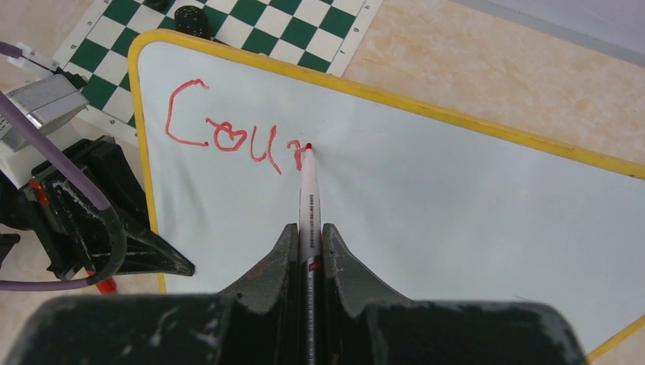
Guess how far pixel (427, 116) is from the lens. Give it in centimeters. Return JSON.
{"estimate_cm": 17.0}
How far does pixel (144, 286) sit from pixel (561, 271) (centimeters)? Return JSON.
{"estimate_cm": 38.5}
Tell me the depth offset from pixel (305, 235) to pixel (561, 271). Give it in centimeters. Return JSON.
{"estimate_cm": 8.6}
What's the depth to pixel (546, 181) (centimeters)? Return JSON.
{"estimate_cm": 17.5}
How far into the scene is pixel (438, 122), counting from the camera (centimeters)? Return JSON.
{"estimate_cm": 17.0}
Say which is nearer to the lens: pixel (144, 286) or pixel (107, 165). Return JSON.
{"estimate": "pixel (107, 165)"}
